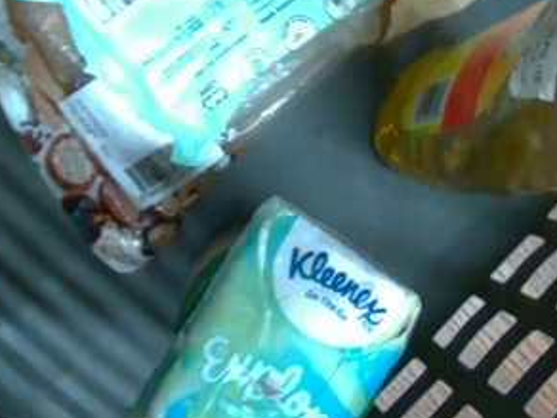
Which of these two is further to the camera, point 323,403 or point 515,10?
point 515,10

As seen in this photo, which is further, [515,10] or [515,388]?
[515,10]

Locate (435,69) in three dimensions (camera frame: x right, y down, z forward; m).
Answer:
(0.058, -0.051, 0.225)

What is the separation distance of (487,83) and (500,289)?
0.354 feet

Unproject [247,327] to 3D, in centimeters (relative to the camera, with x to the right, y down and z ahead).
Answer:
(-0.8, 3.0, 15.6)

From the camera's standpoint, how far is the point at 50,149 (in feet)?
0.76

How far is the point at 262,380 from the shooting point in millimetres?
157

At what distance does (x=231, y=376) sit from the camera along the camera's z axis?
156 mm

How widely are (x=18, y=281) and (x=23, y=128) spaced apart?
69 millimetres

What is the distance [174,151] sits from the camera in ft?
0.72

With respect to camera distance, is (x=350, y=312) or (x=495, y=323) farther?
(x=495, y=323)

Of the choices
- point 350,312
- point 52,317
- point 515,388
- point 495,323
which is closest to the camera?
point 350,312

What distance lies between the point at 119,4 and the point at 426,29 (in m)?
0.14

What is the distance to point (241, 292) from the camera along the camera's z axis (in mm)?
156

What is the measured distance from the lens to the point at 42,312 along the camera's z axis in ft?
0.85

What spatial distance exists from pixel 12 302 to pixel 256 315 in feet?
0.48

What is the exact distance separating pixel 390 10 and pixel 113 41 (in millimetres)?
106

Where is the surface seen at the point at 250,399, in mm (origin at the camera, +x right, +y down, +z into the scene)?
(-7, 49, 157)

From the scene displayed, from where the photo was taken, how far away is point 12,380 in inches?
10.23

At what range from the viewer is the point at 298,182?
0.27 metres

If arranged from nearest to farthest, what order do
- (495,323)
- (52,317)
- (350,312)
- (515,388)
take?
(350,312) → (515,388) → (495,323) → (52,317)

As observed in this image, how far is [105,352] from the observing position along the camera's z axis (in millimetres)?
264

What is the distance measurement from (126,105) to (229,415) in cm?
11.5
